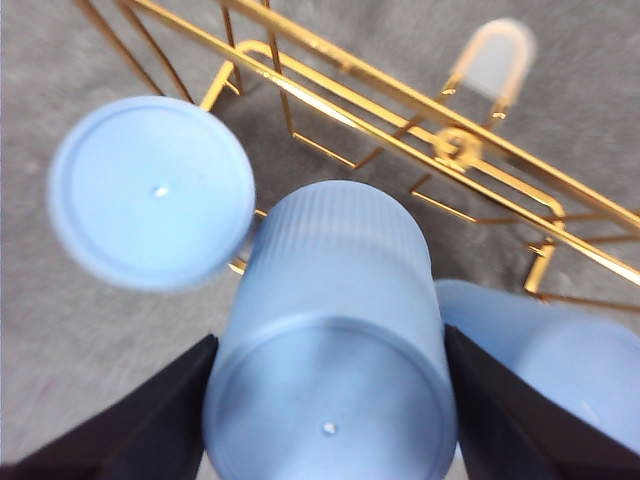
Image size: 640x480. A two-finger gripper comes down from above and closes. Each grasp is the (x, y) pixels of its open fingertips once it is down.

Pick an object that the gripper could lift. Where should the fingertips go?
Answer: [[142, 309], [225, 99]]

